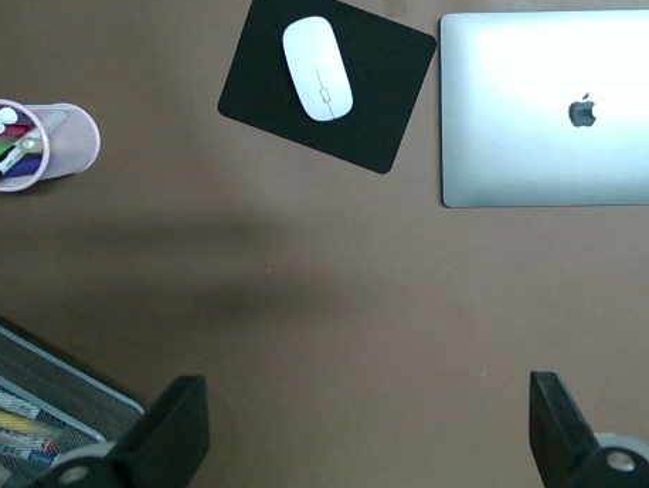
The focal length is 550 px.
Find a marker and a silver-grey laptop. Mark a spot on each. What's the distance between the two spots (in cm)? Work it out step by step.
Marker: at (27, 165), depth ≈ 54.4 cm
Silver-grey laptop: at (573, 107), depth ≈ 59.8 cm
Difference across the image ≈ 56.4 cm
Depth difference = 59.8 - 54.4 = 5.4 cm
Distance = sqrt(difference across the image^2 + depth difference^2) = sqrt(56.4^2 + 5.4^2) = 56.7 cm
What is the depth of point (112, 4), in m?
0.61
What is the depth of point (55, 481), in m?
0.10
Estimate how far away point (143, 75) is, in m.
0.61
